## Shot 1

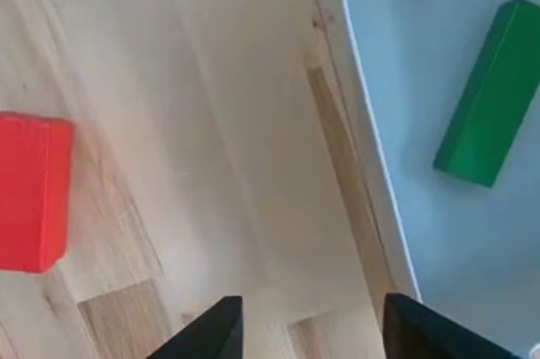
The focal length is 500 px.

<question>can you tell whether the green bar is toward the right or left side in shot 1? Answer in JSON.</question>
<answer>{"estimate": "right"}</answer>
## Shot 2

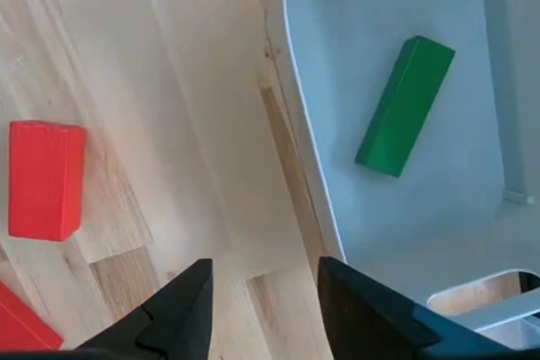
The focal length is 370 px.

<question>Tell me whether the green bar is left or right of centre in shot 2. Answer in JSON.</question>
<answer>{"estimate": "right"}</answer>
